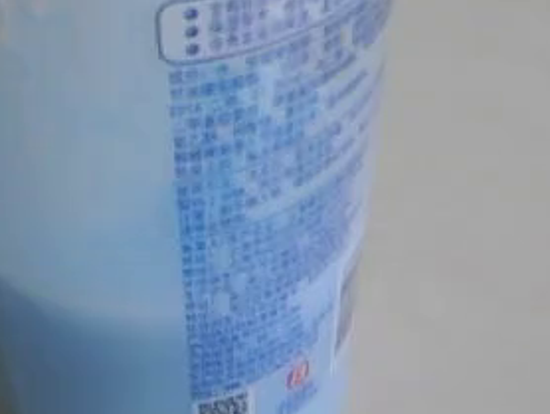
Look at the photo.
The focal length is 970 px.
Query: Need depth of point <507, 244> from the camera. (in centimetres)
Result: ~29 centimetres
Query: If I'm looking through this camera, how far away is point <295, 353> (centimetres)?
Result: ~20 centimetres
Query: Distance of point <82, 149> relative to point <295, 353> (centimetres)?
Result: ~7 centimetres
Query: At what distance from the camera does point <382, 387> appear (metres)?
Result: ~0.26 metres
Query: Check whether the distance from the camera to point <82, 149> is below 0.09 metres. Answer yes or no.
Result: No
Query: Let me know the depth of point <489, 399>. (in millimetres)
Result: ~254 millimetres
